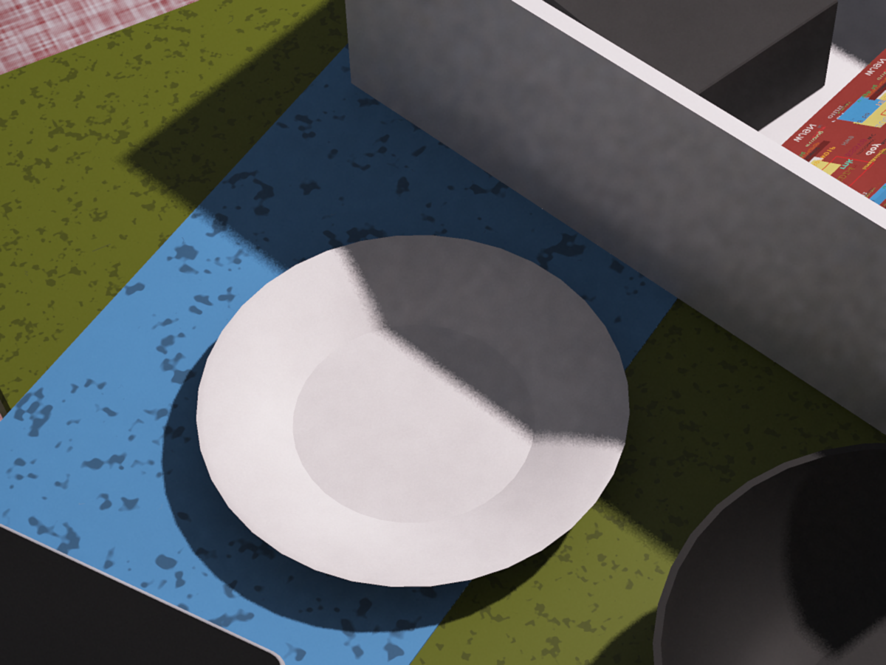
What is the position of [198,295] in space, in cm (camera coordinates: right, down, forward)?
(-11.0, -1.7, 102.9)

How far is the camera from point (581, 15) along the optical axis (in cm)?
104.7

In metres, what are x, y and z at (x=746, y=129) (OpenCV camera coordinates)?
(0.122, -0.081, 0.921)

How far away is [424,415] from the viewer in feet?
3.218

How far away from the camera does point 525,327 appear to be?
3.284 ft

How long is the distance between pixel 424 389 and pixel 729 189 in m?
0.157

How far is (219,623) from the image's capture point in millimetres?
925

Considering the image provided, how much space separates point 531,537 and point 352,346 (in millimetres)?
132

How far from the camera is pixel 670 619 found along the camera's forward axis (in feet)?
2.860

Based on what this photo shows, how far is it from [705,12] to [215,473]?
312mm

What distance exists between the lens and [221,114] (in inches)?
43.21

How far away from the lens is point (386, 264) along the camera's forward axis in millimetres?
1018

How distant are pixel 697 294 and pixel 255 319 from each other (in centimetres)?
19.4

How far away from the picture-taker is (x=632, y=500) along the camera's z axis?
3.144ft

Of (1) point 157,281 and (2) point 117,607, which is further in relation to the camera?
(1) point 157,281

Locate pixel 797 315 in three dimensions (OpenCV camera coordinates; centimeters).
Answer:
(14.9, -0.7, 96.6)

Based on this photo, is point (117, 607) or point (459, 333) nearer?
point (117, 607)

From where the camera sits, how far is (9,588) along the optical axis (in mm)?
927

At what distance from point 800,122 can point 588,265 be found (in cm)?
13.2

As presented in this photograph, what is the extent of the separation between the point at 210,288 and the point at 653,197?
0.668 feet
